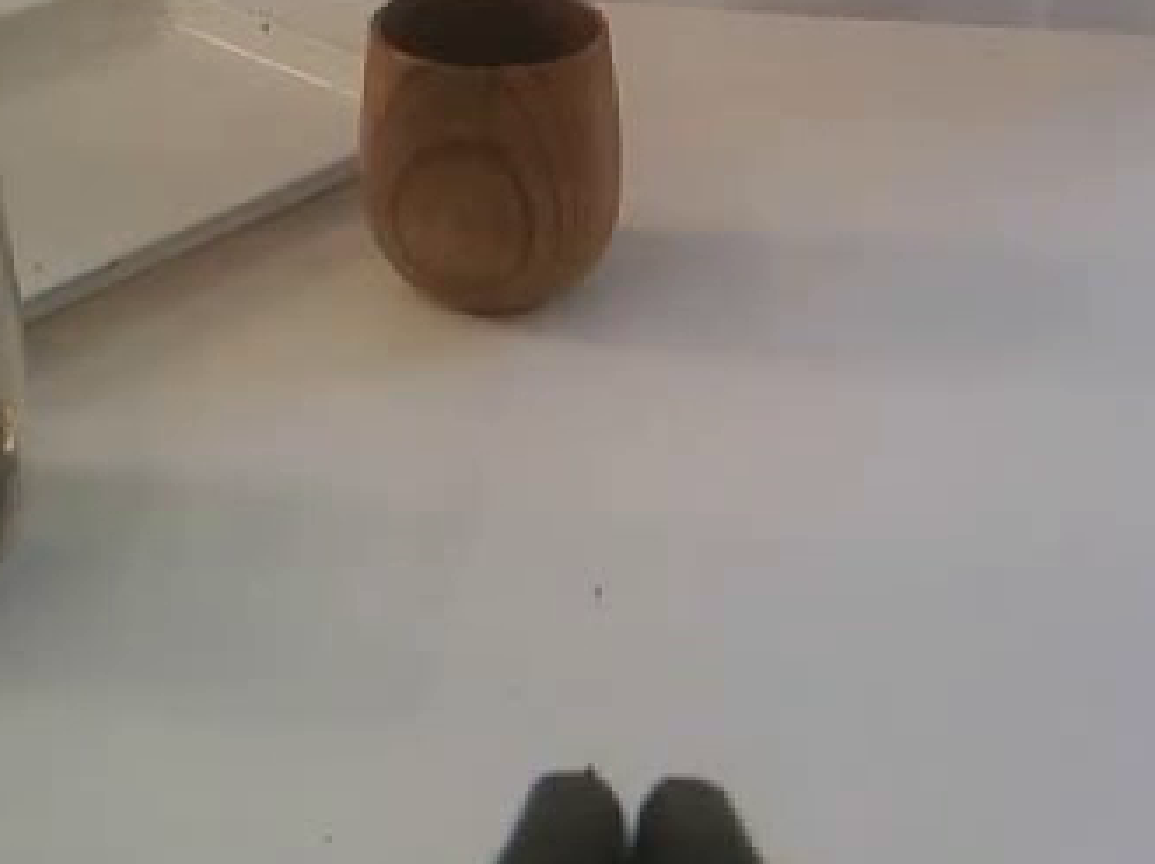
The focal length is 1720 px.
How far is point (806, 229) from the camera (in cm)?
54.9
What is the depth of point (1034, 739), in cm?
35.9
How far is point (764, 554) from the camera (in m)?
0.409
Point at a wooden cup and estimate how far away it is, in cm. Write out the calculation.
Location: (491, 96)
Edges: (362, 148), (621, 148)
Apparent size = 621 - 362 = 259 px
Actual size: about 7.3 cm
Depth = focal length * actual size / apparent size = 1720 * 7.3 / 259 = 48.5 cm
